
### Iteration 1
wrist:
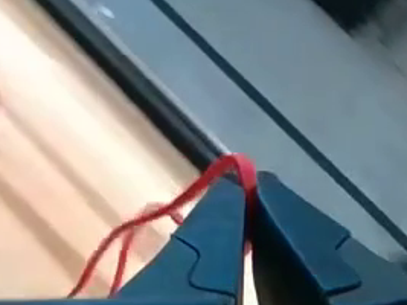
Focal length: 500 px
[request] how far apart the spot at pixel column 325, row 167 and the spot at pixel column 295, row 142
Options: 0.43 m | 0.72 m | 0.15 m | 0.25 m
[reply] 0.15 m
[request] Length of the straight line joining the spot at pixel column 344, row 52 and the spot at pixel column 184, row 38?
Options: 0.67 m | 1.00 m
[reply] 1.00 m
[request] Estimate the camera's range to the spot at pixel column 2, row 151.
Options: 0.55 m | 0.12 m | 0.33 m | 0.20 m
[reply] 0.33 m

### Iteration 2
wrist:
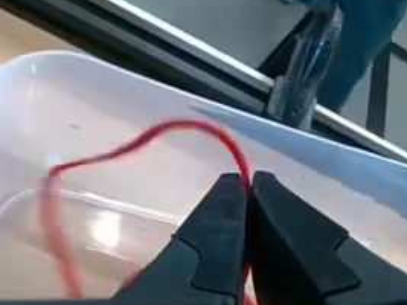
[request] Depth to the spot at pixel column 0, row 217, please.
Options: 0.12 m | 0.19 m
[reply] 0.19 m
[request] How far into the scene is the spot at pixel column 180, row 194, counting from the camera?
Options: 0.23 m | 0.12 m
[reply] 0.23 m
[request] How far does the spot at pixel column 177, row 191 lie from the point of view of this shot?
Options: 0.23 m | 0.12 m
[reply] 0.23 m
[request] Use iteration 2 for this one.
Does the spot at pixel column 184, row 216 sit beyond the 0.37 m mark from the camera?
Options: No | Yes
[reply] No
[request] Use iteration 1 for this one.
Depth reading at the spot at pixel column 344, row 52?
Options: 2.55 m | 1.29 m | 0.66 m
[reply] 2.55 m

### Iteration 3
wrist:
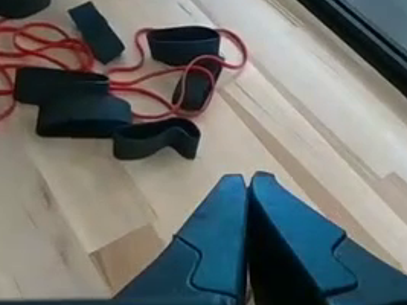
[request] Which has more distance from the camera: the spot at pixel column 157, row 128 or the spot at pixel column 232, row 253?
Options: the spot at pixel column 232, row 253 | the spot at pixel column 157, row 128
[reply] the spot at pixel column 157, row 128

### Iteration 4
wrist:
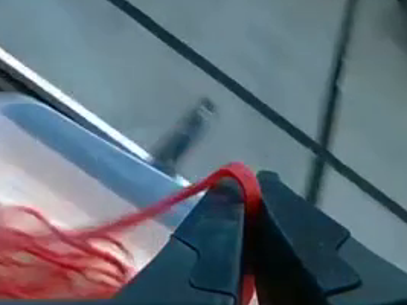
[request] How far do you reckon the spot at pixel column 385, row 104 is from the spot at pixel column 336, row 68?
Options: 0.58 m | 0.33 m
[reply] 0.33 m
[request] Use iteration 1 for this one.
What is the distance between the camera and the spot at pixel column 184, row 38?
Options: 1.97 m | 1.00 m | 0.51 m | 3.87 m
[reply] 1.97 m

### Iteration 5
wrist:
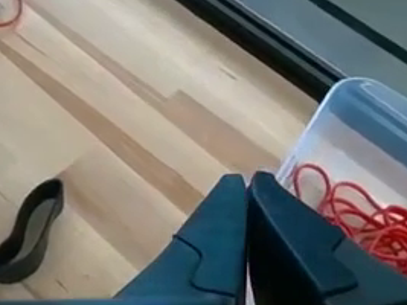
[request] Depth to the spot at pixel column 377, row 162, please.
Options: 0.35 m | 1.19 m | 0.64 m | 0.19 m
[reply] 0.35 m
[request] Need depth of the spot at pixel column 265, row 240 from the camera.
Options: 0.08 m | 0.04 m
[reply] 0.08 m
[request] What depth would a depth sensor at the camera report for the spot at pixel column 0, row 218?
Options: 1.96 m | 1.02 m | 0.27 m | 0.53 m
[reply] 0.27 m
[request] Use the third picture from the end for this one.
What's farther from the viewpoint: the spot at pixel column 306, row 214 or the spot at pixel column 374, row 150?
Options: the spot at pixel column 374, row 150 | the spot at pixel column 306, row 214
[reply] the spot at pixel column 374, row 150
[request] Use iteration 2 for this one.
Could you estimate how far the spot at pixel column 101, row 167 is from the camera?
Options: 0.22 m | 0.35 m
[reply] 0.22 m
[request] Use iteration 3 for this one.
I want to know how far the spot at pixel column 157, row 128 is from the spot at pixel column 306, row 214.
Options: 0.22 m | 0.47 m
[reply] 0.22 m
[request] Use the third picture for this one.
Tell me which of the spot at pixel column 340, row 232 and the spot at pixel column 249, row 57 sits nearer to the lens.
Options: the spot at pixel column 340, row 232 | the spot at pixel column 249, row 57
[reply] the spot at pixel column 340, row 232
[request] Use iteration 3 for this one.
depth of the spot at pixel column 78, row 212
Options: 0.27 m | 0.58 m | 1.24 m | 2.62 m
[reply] 0.27 m
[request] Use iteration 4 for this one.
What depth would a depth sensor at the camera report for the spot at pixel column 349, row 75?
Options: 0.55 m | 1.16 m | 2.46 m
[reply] 2.46 m
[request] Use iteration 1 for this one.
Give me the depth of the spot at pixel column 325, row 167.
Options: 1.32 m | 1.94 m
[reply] 1.94 m
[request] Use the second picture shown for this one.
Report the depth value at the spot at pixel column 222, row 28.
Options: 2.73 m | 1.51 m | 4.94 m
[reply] 1.51 m
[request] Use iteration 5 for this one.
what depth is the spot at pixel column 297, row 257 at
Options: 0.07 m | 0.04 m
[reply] 0.07 m
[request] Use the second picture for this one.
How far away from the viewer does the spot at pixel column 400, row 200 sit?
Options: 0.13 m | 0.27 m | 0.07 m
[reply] 0.27 m
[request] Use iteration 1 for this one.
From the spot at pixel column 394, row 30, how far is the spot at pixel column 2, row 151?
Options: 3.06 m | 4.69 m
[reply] 3.06 m
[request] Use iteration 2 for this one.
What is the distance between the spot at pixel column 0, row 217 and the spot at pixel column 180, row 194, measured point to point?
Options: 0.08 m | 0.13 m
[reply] 0.08 m
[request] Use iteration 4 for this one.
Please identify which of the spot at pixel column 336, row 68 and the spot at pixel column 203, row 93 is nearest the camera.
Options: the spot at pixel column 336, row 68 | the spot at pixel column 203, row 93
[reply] the spot at pixel column 203, row 93
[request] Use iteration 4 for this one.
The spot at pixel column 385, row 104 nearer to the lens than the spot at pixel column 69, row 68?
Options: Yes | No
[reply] No
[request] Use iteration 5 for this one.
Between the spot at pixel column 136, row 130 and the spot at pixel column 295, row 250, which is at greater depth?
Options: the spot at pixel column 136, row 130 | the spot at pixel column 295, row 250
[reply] the spot at pixel column 136, row 130
